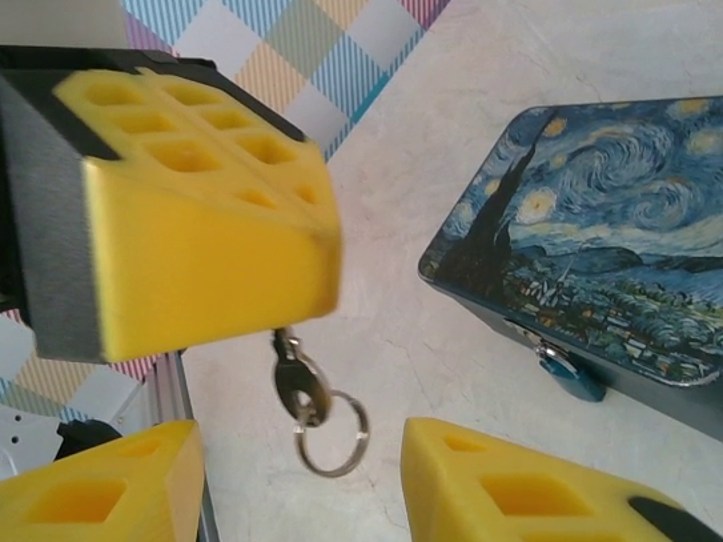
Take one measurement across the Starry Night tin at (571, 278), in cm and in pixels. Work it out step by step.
Physical size ~ 15.8 cm
Edges: (571, 105), (571, 392)
Apparent size = 392 - 105 = 287 px
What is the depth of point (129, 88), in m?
0.102
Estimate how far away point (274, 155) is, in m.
0.102
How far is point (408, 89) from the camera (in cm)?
66.0
